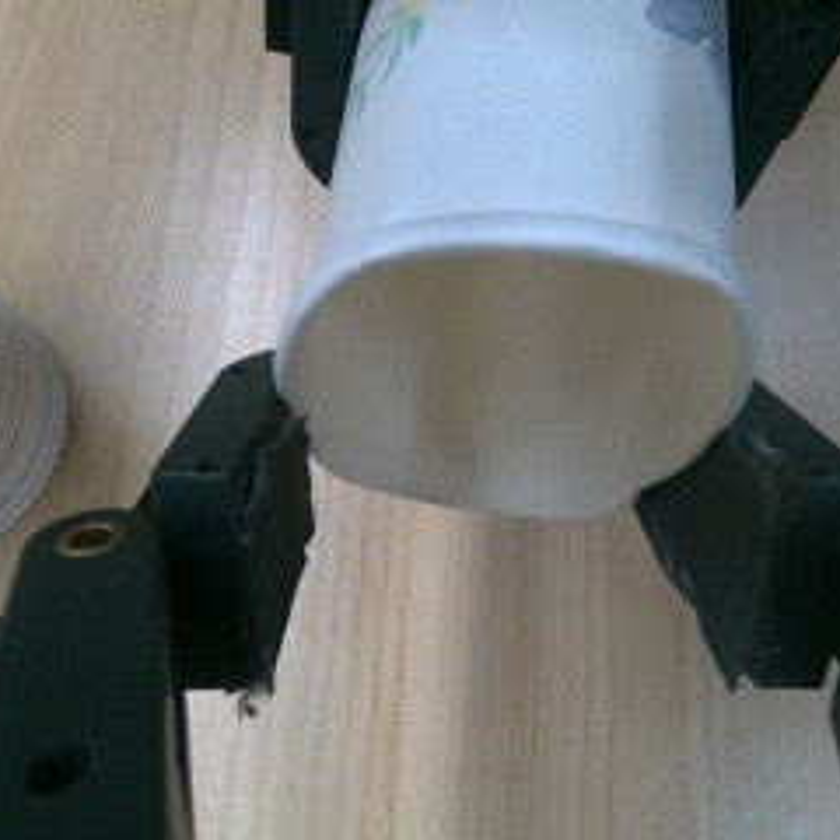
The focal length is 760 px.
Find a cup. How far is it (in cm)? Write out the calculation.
Location: (516, 358)
Edges: (320, 259), (733, 259)
Span in the image = 733 - 320 = 413 px
Physical span ≈ 4.0 cm
Distance from the camera = focal length × physical span / span in the image = 760 × 4.0 / 413 = 7.4 cm
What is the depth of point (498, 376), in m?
0.083
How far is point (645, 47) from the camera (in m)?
0.076
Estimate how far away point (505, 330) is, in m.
0.078
